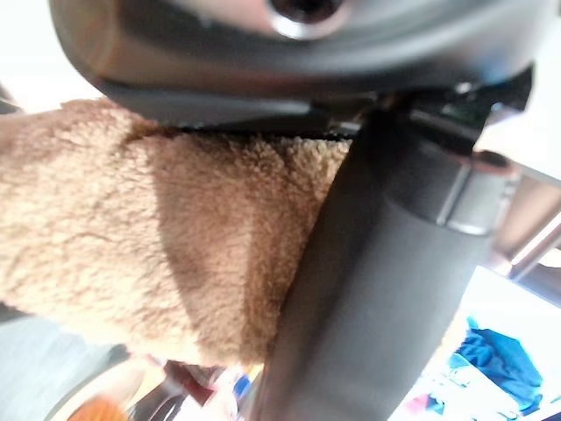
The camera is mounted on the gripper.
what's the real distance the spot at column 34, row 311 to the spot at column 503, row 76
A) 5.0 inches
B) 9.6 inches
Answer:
A) 5.0 inches
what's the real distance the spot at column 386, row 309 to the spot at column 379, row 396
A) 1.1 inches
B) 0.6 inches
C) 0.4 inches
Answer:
A) 1.1 inches
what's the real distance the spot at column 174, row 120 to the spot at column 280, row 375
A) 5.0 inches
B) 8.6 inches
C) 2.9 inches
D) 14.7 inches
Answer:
C) 2.9 inches
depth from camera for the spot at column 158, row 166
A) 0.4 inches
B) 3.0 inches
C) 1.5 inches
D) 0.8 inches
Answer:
B) 3.0 inches
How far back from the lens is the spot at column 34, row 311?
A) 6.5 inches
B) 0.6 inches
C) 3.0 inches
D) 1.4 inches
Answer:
C) 3.0 inches
